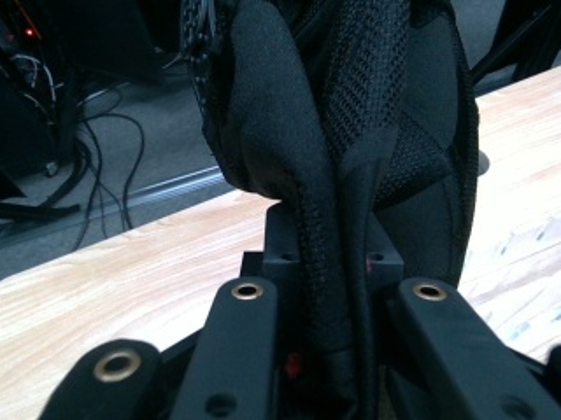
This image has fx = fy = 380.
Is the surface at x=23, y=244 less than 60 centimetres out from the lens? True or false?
false

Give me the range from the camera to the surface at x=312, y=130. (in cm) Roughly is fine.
approximately 8 centimetres

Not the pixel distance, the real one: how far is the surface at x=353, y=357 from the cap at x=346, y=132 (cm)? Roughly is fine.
approximately 5 centimetres

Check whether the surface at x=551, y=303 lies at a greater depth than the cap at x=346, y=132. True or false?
true

